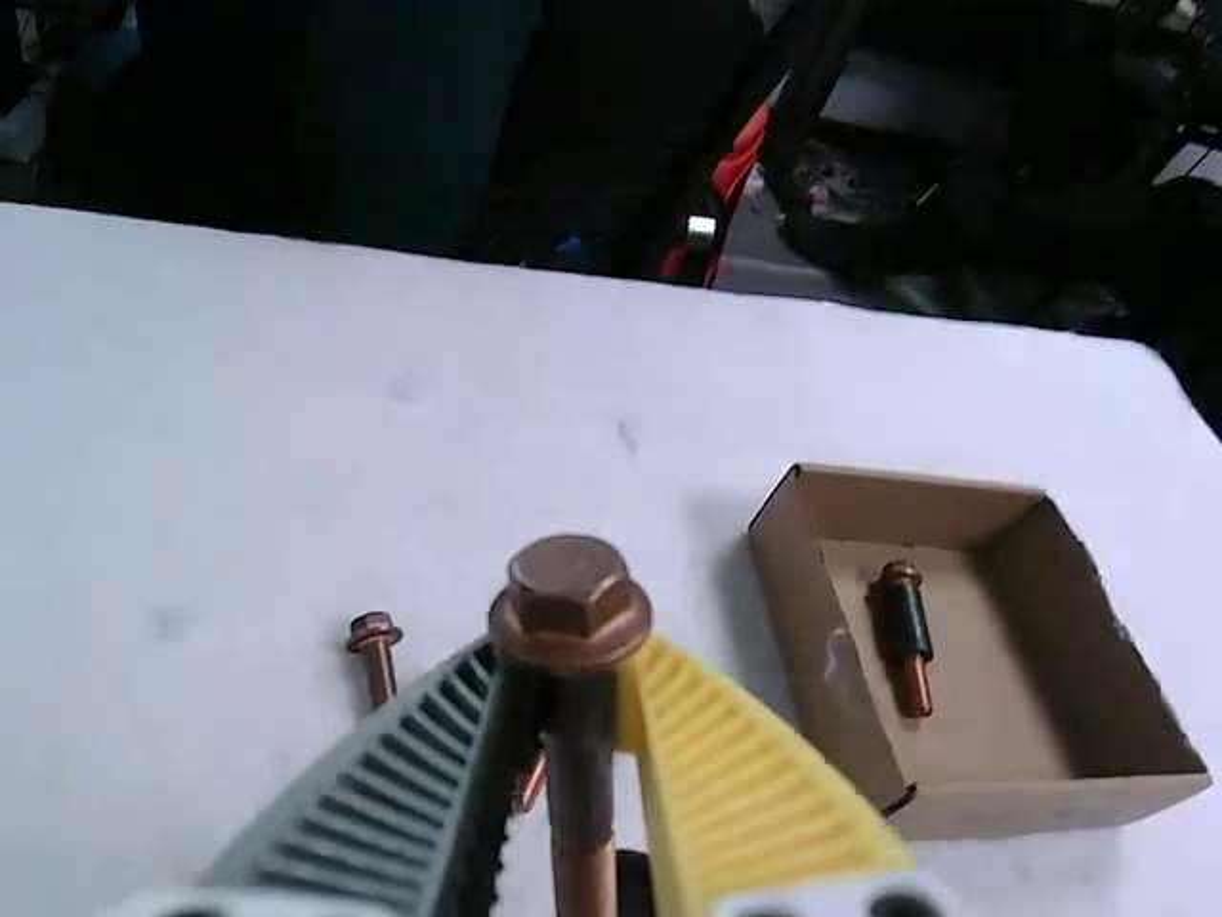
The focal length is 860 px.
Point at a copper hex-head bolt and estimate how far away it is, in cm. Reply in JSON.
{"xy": [905, 640], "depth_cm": 38.3}
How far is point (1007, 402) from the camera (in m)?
0.54
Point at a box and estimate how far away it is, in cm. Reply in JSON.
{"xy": [1051, 734], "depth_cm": 39.3}
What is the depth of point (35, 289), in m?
0.36
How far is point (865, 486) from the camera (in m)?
0.40
